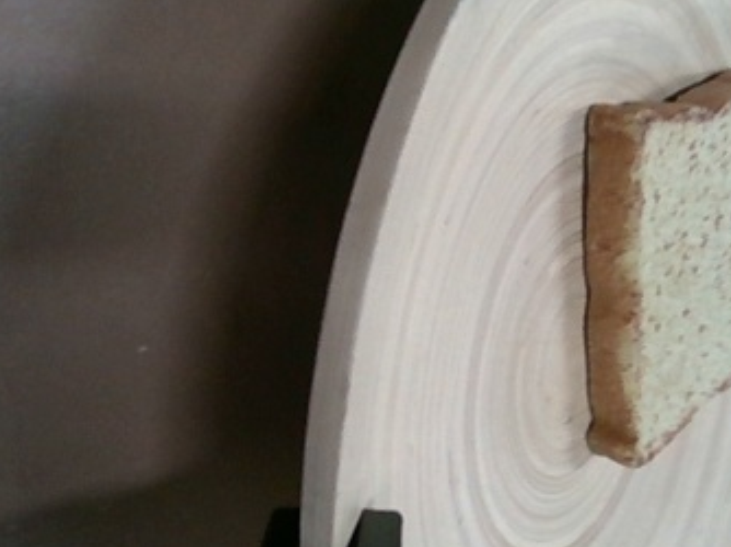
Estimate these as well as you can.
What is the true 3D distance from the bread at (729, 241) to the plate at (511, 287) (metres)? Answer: I get 0.094 metres.
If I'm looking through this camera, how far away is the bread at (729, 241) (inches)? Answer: I'd say 10.8 inches.
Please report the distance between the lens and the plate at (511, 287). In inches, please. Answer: Somewhere near 8.9 inches.
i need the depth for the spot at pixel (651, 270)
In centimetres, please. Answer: 24.5 centimetres.
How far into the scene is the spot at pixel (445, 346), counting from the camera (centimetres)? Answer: Looks like 20.3 centimetres.
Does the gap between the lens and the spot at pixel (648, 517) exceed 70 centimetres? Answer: no
